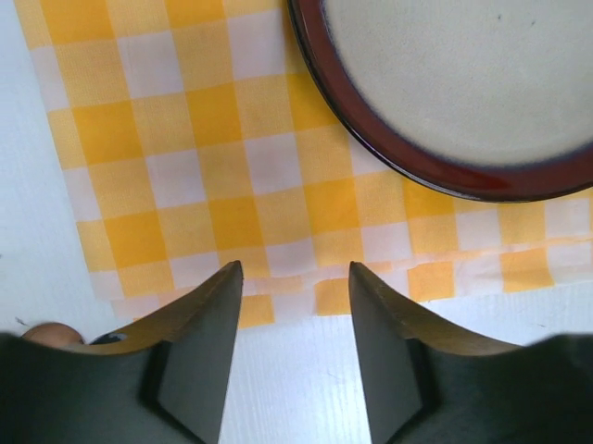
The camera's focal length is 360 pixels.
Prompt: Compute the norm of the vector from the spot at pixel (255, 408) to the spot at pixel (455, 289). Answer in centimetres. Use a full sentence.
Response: The vector from the spot at pixel (255, 408) to the spot at pixel (455, 289) has a length of 13.1 centimetres.

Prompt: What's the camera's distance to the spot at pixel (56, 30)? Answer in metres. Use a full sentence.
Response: Seen from the camera, the spot at pixel (56, 30) lies at a depth of 0.154 metres.

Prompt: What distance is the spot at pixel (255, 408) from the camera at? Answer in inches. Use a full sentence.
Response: The spot at pixel (255, 408) has a depth from the camera of 8.4 inches.

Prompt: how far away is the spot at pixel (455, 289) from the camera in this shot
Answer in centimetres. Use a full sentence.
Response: The distance from the camera to the spot at pixel (455, 289) is 18.3 centimetres.

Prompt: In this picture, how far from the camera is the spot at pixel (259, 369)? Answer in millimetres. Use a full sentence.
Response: In this image, the depth of the spot at pixel (259, 369) is roughly 205 millimetres.

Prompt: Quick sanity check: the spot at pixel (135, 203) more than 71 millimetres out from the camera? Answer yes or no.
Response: yes

